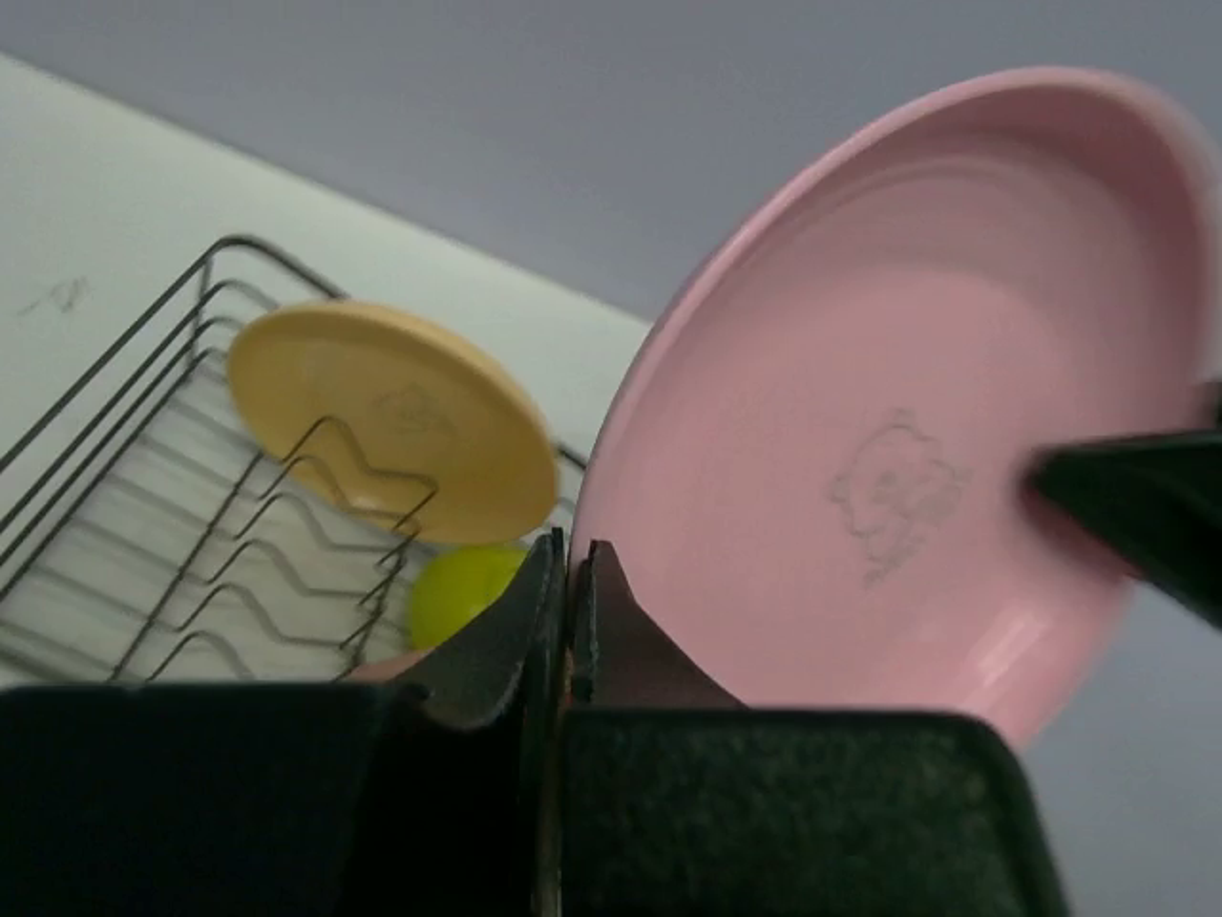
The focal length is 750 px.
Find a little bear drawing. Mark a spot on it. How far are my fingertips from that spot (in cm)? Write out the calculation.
Where the fingertips would meet: at (578, 552), depth ≈ 14.9 cm
Little bear drawing: at (898, 488), depth ≈ 19.7 cm
Forward = object depth − fingertip depth = 19.7 − 14.9 = 4.8 cm
Right of the fingertips ≈ 8.2 cm
Down from the fingertips ≈ -1.1 cm
Distance = √(forward² + right² + down²) = √(4.8² + 8.2² + (-1.1)²) = 9.6 cm
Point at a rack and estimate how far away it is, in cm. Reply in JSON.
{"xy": [167, 553], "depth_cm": 42.8}
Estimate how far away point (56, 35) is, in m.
0.484
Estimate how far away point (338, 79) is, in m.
0.537
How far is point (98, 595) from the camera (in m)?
0.398
